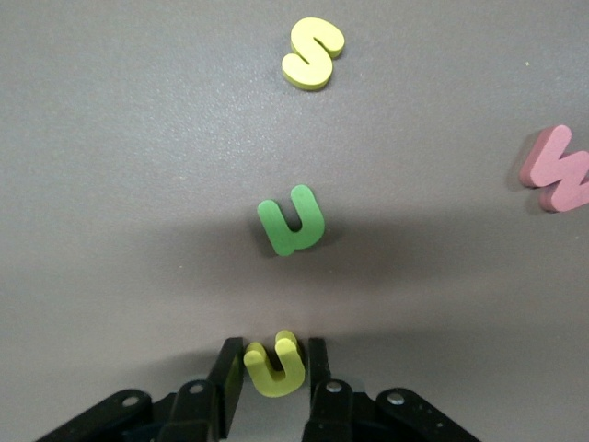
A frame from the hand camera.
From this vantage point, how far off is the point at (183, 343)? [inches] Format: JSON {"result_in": 6.1}
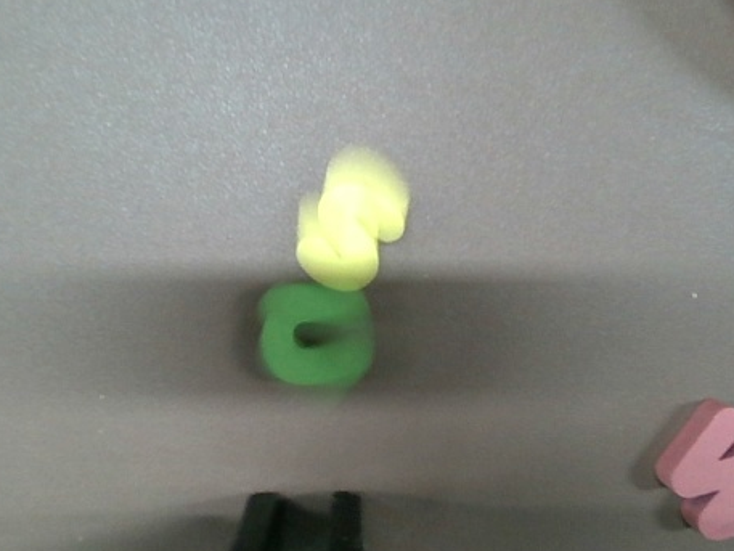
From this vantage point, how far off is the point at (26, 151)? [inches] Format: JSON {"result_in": 5.5}
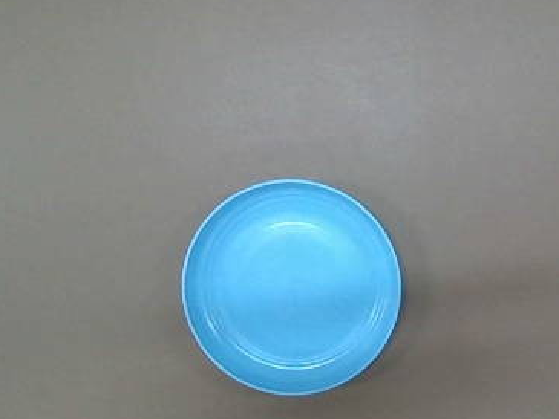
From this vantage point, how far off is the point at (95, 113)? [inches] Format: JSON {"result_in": 22.6}
